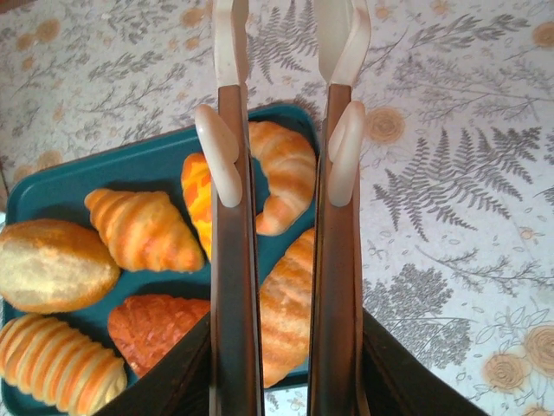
> how far forward along the approach axis is the teal tray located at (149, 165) relative to the finger tips
29.0 centimetres.
> by how far is the reddish pastry above or below the gripper axis in the wrist cam image
15.0 centimetres down in the tool frame.
> lateral delta fingertips to the reddish pastry
Roughly 11.6 centimetres left.
> The reddish pastry — how far ahead of the fingertips along the approach axis?
The reddish pastry is 14.6 centimetres ahead.
